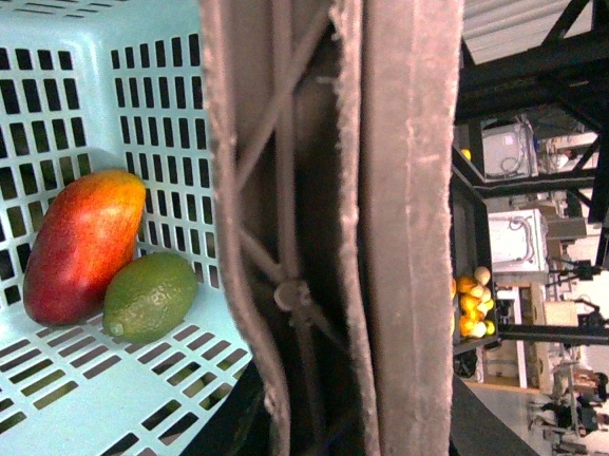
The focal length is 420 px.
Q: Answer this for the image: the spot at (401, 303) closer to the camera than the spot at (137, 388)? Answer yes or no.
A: yes
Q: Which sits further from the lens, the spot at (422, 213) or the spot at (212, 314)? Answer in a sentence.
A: From the camera's viewpoint, the farther of the spot at (212, 314) and the spot at (422, 213) is the spot at (212, 314).
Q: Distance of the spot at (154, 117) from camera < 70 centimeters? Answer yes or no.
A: yes
